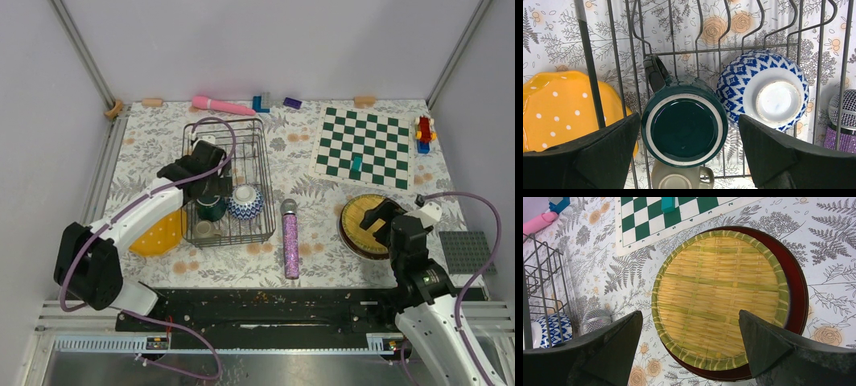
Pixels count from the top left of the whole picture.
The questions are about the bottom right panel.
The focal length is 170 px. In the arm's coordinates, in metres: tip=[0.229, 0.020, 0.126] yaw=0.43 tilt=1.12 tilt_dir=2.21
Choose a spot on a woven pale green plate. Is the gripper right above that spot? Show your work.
Woven pale green plate: at (719, 295)
Where the gripper would land: (715, 319)
Gap right in the image ≈ 0.006 m
Gap up in the image ≈ 0.029 m
Image right, in the arm's axes = (cos(yaw), sin(yaw)) = (cos(0.43), sin(0.43)) = (0.909, 0.417)
Image up, in the arm's axes = (-sin(yaw), cos(yaw)) = (-0.417, 0.909)
Move = gap right × image right + gap up × image up = 0.006 × (0.909, 0.417) + 0.029 × (-0.417, 0.909) = (-0.007, 0.029) m
New position = tip + move = (0.229, 0.020) + (-0.007, 0.029) = (0.222, 0.049) m
Distance to move = √((-0.007)² + 0.029²) = 0.030 m
Lined up (within 0.02 m)? 0.030 ≥ 0.02, so no
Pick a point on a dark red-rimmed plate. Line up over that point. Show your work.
Dark red-rimmed plate: at (798, 295)
Where the gripper would land: (715, 319)
Gap right in the image ≈ 0.095 m
Gap up in the image ≈ 0.022 m
Image right, in the arm's axes = (cos(yaw), sin(yaw)) = (cos(0.43), sin(0.43)) = (0.909, 0.417)
Image up, in the arm's axes = (-sin(yaw), cos(yaw)) = (-0.417, 0.909)
Move = gap right × image right + gap up × image up = 0.095 × (0.909, 0.417) + 0.022 × (-0.417, 0.909) = (0.077, 0.060) m
New position = tip + move = (0.229, 0.020) + (0.077, 0.060) = (0.306, 0.080) m
Distance to move = √(0.077² + 0.060²) = 0.098 m
Lined up before the move (within 0.02 m)? 0.098 ≥ 0.02, so no
